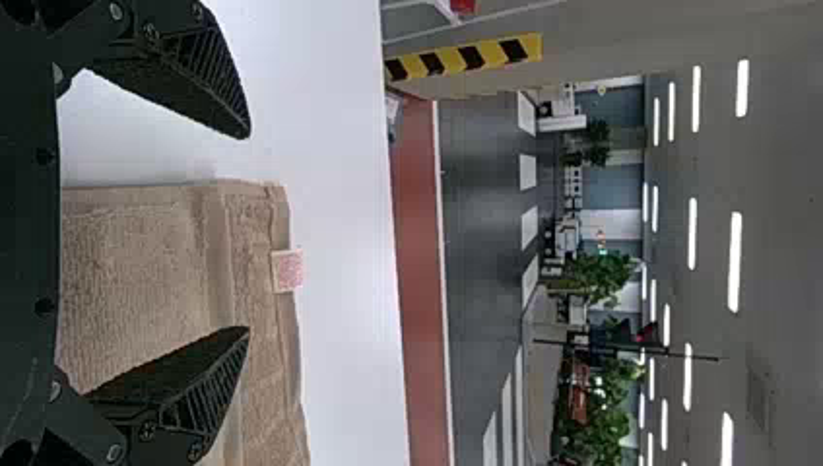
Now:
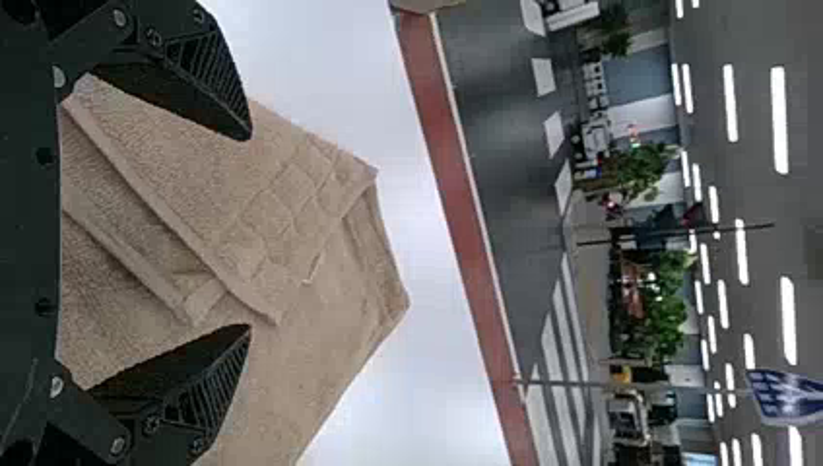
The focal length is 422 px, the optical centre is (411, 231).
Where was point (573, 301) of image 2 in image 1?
[521, 399]
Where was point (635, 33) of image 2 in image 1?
[615, 149]
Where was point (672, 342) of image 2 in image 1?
[611, 456]
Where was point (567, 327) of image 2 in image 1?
[510, 425]
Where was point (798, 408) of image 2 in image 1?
out of view
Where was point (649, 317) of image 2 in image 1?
[592, 425]
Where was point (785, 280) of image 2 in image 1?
[726, 417]
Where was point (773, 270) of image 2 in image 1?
[716, 405]
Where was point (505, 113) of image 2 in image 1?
[486, 202]
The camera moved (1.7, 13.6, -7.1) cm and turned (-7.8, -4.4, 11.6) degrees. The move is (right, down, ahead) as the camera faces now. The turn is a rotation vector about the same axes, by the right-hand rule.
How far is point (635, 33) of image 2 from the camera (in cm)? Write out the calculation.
In image 1: (615, 149)
Lens distortion: small
With the camera's turn undone = (615, 149) rotated by (7.8, 4.4, -11.6) degrees = (638, 36)
Disparity in x = 638 - 635 = 3 px, too small to triangulate
Estimated depth ≈ 1096.6 cm
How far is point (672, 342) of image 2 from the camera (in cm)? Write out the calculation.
In image 1: (611, 456)
Lens distortion: small
With the camera's turn undone = (611, 456) rotated by (7.8, 4.4, -11.6) degrees = (675, 349)
Disparity in y = 349 - 342 = 7 px, too small to triangulate
Estimated depth ≈ 932.2 cm
